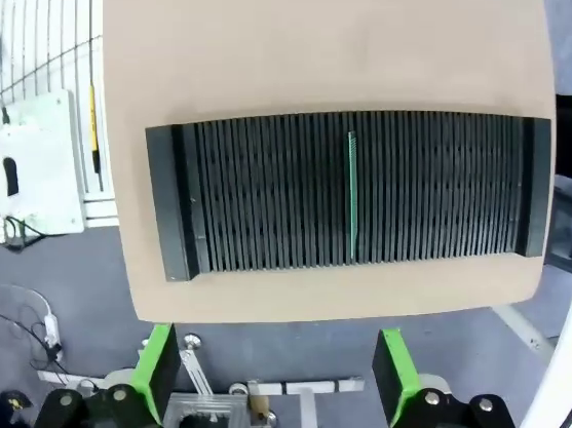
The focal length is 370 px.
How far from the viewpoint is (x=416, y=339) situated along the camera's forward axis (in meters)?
1.518

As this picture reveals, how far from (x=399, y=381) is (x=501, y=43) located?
470 millimetres

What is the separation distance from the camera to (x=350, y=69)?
400 millimetres

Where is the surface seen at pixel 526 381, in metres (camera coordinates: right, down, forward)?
(1.369, 0.918, 1.605)

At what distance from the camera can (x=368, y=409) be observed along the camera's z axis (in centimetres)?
159.8

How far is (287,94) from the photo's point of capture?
0.407m

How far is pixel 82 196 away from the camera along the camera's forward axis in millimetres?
559

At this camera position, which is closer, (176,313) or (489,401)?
(489,401)

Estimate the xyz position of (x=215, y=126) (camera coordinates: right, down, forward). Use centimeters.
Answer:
(-7.7, -9.6, 39.0)

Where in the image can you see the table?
(322, 38)

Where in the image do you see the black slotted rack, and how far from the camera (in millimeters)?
[251, 192], 410 millimeters

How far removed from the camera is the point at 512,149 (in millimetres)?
397

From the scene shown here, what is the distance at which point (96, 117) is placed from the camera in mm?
533

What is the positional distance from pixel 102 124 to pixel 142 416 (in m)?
0.560

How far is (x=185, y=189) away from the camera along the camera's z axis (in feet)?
1.302

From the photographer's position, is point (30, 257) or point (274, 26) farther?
point (30, 257)

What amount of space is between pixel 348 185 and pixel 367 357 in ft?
4.394

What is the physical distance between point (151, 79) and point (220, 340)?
130.9cm

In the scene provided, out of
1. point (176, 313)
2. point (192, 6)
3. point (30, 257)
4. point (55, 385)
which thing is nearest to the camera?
point (192, 6)
